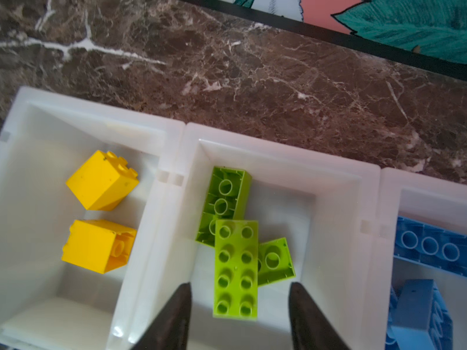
- Along the viewing direction, how far away is the oblong green brick located at (235, 266)? (Unit: m) A rough figure will do.
- 0.14 m
